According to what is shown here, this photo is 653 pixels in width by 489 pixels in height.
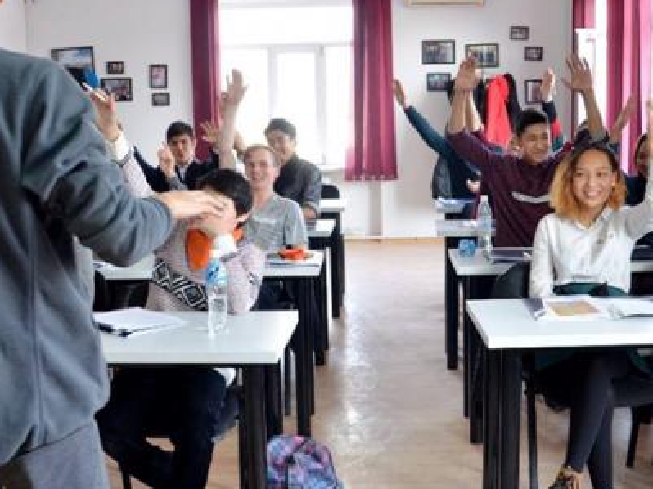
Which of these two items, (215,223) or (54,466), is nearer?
(54,466)

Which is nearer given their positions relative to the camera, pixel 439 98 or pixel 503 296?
pixel 503 296

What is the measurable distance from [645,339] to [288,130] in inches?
136

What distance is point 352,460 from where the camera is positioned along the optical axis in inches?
132

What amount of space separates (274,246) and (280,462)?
176 cm

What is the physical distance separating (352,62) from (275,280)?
544 centimetres

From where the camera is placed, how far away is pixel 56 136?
46.4 inches

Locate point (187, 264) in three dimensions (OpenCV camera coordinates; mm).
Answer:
(-448, 63, 2782)

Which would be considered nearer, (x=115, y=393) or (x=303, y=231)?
(x=115, y=393)

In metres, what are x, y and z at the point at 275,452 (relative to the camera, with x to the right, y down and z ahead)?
(-0.15, 0.61, 2.55)

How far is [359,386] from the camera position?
427 centimetres

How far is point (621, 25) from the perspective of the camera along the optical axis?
6280mm

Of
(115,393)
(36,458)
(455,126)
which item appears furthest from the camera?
(455,126)

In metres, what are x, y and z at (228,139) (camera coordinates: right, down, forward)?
(-0.50, -0.54, 4.40)

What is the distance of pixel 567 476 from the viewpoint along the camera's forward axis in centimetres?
266

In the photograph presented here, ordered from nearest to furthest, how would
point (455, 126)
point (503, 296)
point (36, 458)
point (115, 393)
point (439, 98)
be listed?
point (36, 458) → point (115, 393) → point (503, 296) → point (455, 126) → point (439, 98)

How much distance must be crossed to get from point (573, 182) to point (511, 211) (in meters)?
0.85

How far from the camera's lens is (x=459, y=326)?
180 inches

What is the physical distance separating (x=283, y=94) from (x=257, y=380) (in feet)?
24.3

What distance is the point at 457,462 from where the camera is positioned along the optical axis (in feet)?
10.8

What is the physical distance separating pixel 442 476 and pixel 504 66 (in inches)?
254

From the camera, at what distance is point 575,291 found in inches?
118

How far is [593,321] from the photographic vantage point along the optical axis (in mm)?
2417
